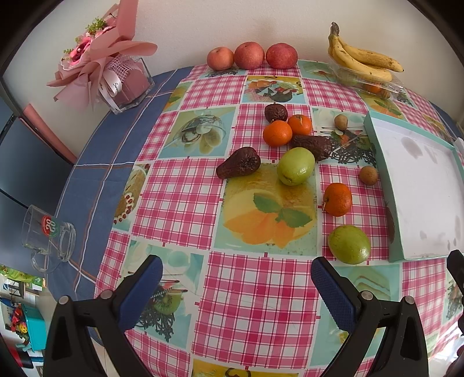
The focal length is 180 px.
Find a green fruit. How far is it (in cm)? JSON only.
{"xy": [348, 244], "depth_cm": 13.9}
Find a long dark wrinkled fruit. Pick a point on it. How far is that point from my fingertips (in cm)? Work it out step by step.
Where the fingertips would meet: pixel (234, 250), depth ≈ 13.1 cm
Long dark wrinkled fruit: pixel (244, 161), depth ≈ 19.9 cm
Forward = object depth − fingertip depth = 19.9 − 13.1 = 6.8 cm
Right of the fingertips ≈ 1.1 cm
Down from the fingertips ≈ -8.3 cm
Straight-line distance = √(forward² + right² + down²) = √(6.8² + 1.1² + (-8.3)²) = 10.8 cm
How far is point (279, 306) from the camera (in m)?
0.154
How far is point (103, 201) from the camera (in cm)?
25.4
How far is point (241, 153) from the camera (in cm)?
20.0
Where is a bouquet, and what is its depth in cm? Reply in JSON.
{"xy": [115, 81], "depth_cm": 24.6}
